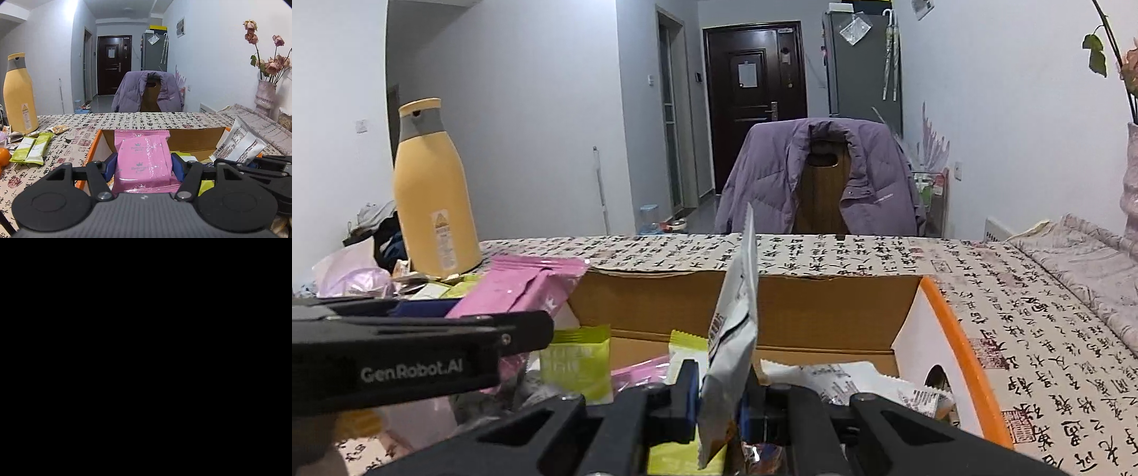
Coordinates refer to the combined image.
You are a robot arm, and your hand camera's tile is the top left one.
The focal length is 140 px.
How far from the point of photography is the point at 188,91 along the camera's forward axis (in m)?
1.863

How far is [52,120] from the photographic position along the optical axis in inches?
19.55

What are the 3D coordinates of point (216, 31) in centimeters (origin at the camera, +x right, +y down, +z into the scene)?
(72.6, -91.6, 101.9)

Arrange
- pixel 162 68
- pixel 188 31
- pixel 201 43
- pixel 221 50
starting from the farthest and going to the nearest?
1. pixel 162 68
2. pixel 188 31
3. pixel 201 43
4. pixel 221 50

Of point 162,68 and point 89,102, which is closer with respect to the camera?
point 162,68

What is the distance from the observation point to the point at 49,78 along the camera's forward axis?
2.108 meters

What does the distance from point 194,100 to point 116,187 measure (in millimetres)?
1757

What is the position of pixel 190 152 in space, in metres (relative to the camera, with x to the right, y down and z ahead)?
(0.116, 0.078, 0.333)

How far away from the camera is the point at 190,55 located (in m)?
1.685

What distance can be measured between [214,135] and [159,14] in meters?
3.778

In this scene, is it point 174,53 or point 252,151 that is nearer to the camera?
point 252,151

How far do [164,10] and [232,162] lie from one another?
144.63 inches

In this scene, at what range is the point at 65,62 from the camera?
207.8 cm

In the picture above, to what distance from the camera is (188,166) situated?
0.336ft

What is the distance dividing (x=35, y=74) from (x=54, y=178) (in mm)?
3084

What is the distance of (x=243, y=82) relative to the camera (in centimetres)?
82.6

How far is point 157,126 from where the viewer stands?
1.613ft
